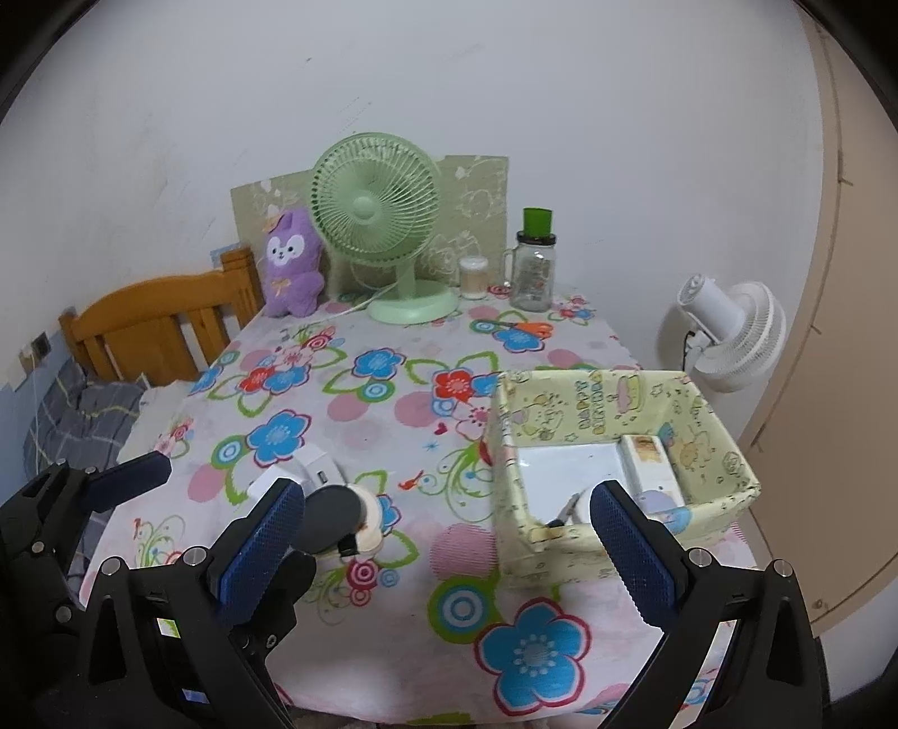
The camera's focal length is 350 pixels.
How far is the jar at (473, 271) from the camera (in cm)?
69.2
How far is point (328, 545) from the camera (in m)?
0.24
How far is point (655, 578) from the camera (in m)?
0.06
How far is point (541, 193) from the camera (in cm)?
61.1
